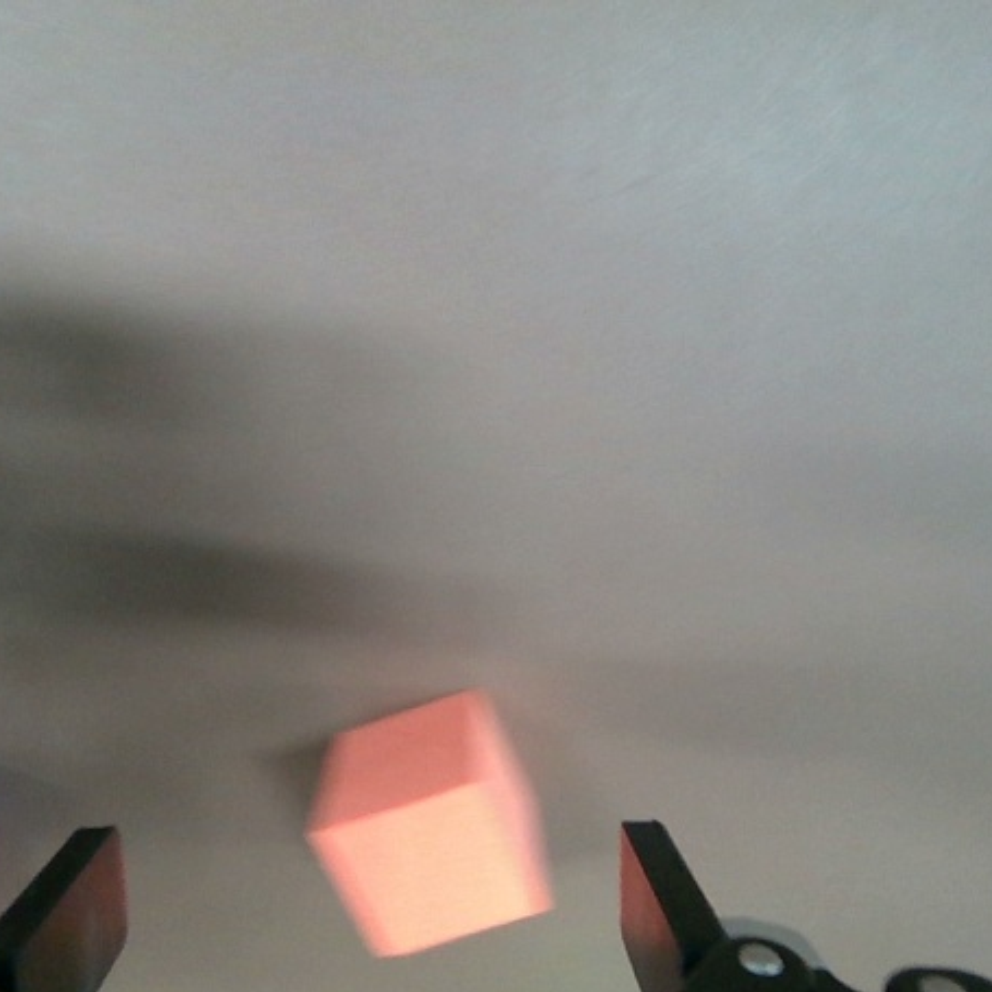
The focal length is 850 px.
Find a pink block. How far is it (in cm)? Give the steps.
Position in the image: (421, 823)
Edge pixels: (387, 718), (460, 936)
Size in the image = √((460 - 387)² + (936 - 718)²) = 230 px
Actual size ≈ 8.1 cm
Depth = focal length · actual size / size in the image = 850 · 8.1 / 230 = 29.9 cm
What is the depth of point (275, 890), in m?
0.36
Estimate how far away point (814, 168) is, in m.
0.26
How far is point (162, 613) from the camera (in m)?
0.32
